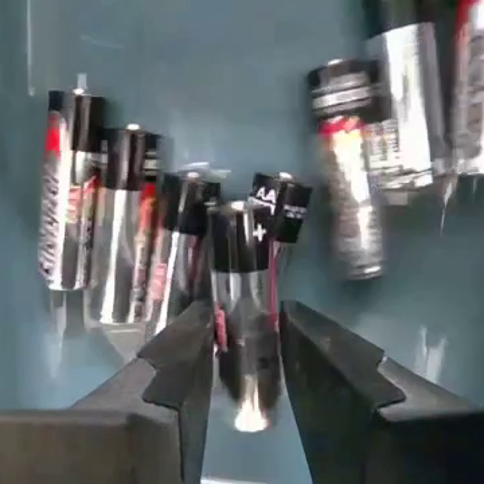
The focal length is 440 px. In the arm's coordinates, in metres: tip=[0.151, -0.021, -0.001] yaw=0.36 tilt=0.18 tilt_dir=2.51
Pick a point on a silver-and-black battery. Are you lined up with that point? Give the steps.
Silver-and-black battery: pixel (241, 219)
Spot straight below the gripper: (252, 321)
Error right in the picture ≈ -0.003 m
Error up in the picture ≈ 0.027 m
Picture right, in the arm's axes = (cos(yaw), sin(yaw)) = (cos(0.36), sin(0.36)) = (0.936, 0.352)
Picture up, in the arm's axes = (-sin(yaw), cos(yaw)) = (-0.352, 0.936)
Move = error right × picture right + error up × picture up = -0.003 × (0.936, 0.352) + 0.027 × (-0.352, 0.936) = (-0.012, 0.024) m
Target = tip + move = (0.151, -0.021) + (-0.012, 0.024) = (0.139, 0.003) m
Length of the move = √((-0.012)² + 0.024²) = 0.027 m
Lined up (within 0.02 m)? 0.027 ≥ 0.02, so no
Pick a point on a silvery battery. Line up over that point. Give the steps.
Silvery battery: pixel (77, 109)
Spot straight below the gripper: (252, 321)
Error right in the picture ≈ -0.042 m
Error up in the picture ≈ 0.052 m
Picture right, in the arm's axes = (cos(yaw), sin(yaw)) = (cos(0.36), sin(0.36)) = (0.936, 0.352)
Picture up, in the arm's axes = (-sin(yaw), cos(yaw)) = (-0.352, 0.936)
Move = error right × picture right + error up × picture up = -0.042 × (0.936, 0.352) + 0.052 × (-0.352, 0.936) = (-0.058, 0.034) m
Target = tip + move = (0.151, -0.021) + (-0.058, 0.034) = (0.093, 0.013) m
Length of the move = √((-0.058)² + 0.034²) = 0.067 m
Lined up before moving (within 0.02 m)? 0.067 ≥ 0.02, so no
